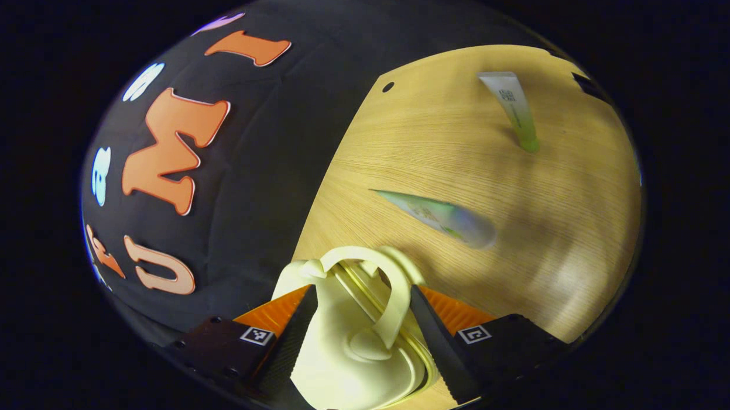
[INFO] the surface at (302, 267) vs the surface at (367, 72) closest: surface at (302, 267)
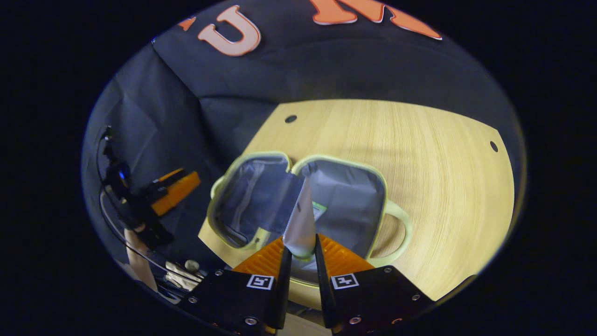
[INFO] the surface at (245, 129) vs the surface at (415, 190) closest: surface at (415, 190)
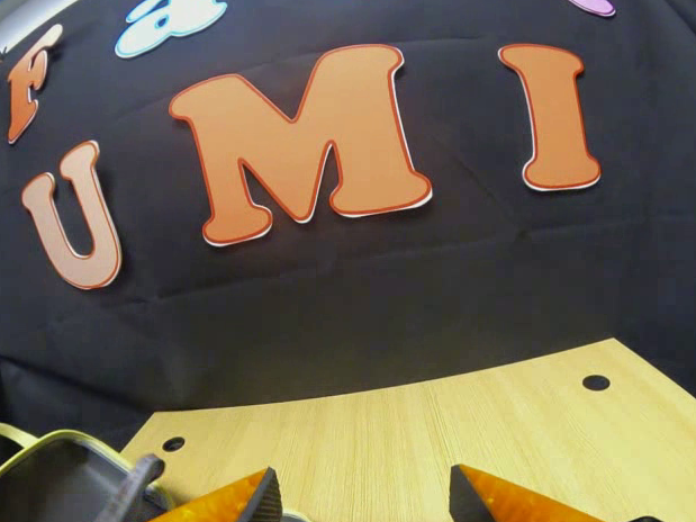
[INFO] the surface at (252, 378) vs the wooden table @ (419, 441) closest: wooden table @ (419, 441)
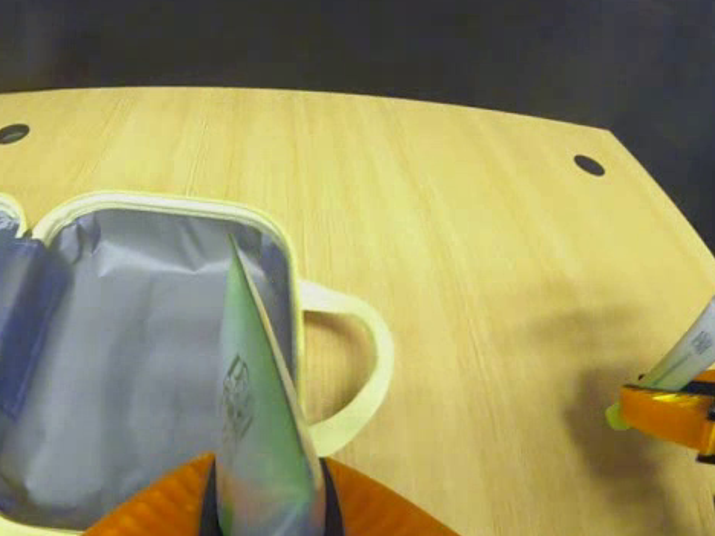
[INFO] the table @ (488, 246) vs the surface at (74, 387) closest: surface at (74, 387)
